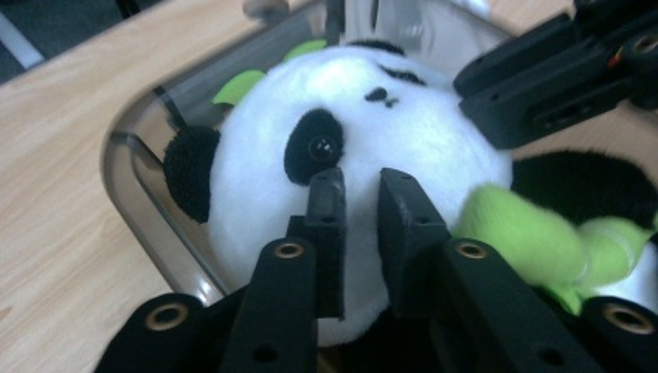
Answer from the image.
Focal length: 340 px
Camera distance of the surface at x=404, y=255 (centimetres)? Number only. 7.2
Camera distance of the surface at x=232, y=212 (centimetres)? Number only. 12.1
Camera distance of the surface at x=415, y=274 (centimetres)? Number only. 7.3
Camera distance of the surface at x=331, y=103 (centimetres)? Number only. 11.8
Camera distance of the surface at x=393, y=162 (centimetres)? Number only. 10.5
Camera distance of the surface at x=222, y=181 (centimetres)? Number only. 12.5
